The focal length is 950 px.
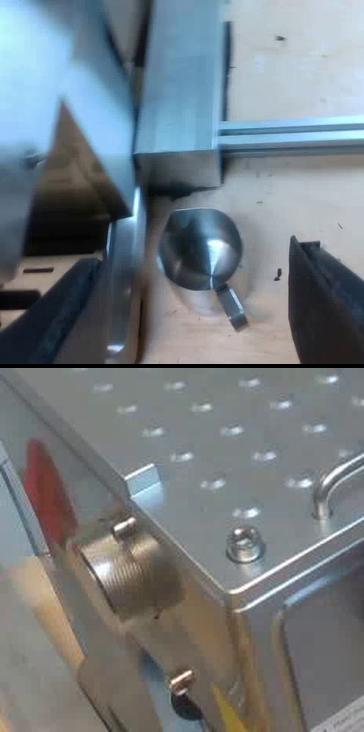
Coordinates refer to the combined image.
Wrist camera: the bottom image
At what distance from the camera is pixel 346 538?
0.24 m

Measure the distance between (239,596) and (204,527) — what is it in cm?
2.8

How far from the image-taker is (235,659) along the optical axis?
0.26m

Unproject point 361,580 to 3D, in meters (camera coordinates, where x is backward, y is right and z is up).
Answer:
(-0.252, 0.048, -0.008)

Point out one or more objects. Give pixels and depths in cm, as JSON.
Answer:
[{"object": "espresso machine", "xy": [339, 384], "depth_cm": 28.8}]

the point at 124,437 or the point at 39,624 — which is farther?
the point at 39,624

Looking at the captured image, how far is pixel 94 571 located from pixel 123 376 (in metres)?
0.07

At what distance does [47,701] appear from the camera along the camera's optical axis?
60.5 cm

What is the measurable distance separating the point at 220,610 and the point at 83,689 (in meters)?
0.38

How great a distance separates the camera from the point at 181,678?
334 mm

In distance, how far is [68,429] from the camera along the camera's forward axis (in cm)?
30.5

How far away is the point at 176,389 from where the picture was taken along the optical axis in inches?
12.21

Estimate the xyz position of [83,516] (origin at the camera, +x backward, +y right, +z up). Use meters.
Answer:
(-0.345, -0.035, 0.012)

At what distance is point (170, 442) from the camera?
28.7cm

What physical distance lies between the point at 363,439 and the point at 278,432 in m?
0.03

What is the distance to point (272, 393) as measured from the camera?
293 millimetres

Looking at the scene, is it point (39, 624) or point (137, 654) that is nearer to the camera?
point (137, 654)

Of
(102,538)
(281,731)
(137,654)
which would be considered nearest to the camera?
(281,731)
